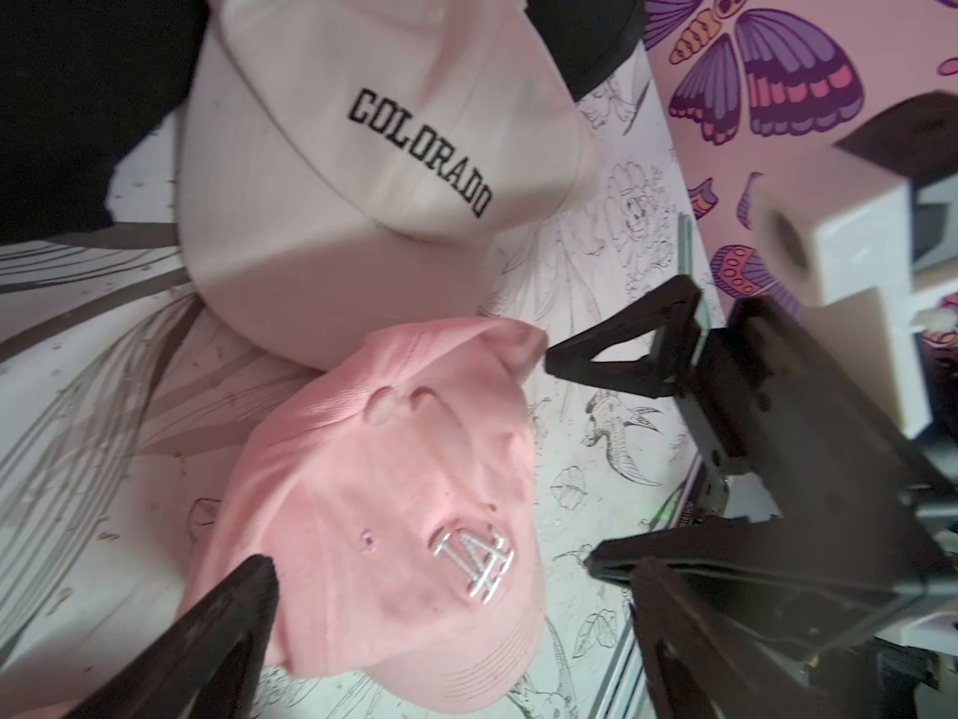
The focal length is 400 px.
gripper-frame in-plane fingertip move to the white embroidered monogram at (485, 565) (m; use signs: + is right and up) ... 0.014, -0.092
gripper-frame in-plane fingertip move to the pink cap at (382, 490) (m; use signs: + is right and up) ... -0.034, -0.046
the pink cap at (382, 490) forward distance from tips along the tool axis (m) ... 0.073
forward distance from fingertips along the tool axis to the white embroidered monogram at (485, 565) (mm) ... 72
